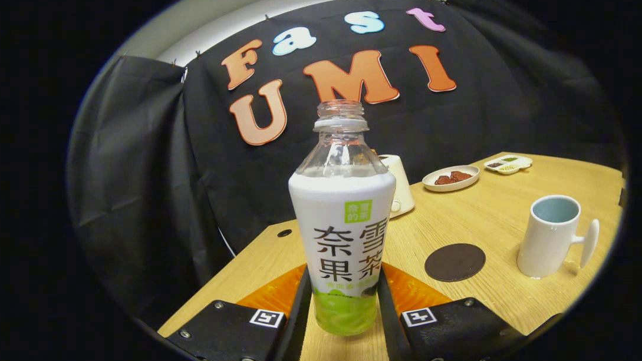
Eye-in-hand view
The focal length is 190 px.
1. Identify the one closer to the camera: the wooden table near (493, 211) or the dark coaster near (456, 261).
dark coaster
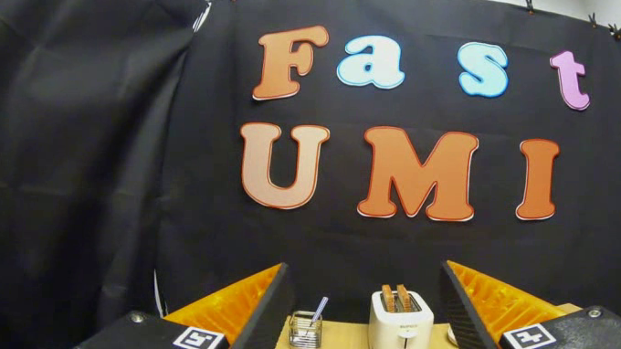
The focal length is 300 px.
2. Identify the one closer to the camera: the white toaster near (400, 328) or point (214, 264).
white toaster near (400, 328)
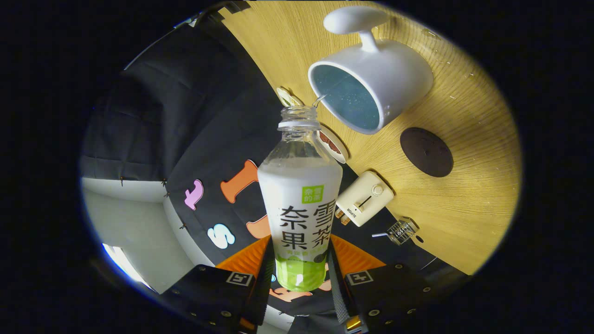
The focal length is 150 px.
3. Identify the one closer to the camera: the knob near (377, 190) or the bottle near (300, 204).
bottle
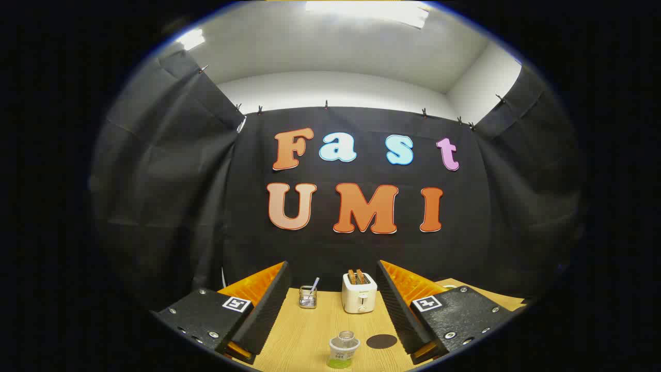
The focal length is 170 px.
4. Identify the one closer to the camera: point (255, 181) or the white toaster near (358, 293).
white toaster near (358, 293)
